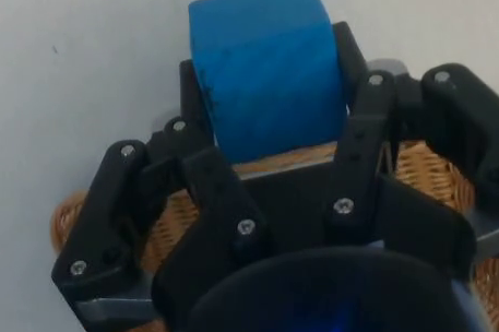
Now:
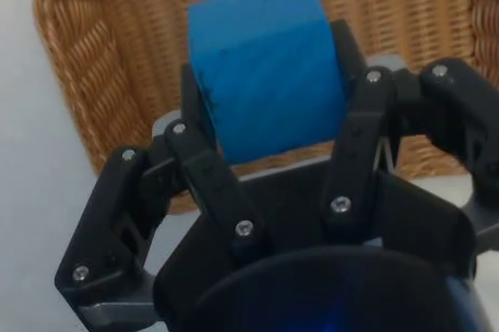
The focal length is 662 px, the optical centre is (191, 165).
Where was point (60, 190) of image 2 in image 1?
out of view
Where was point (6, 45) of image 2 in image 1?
[9, 232]
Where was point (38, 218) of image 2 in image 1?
out of view
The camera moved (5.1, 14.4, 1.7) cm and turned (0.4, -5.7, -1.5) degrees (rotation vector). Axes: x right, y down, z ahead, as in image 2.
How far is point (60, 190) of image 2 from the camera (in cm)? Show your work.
Match in image 1: out of view, so can't triangulate
Depth by eye ≈ 57.5 cm
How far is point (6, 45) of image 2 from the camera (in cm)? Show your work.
Match in image 1: (9, 232)
Lens distortion: small
Without the rotation = (9, 232) rotated by (-0.4, 5.7, 1.5) degrees = (76, 231)
Disparity in y = 231 − 45 = 186 px
Pixels from centre = 231 − 165 = 66 px
Depth = (focal length × move down − pixels from centre × move ahead) / disparity = (662 × 14.4 − 66 × 1.7) / 186 = (9532.8 − 112.2) / 186 = 9420.6 / 186 = 50.6 cm
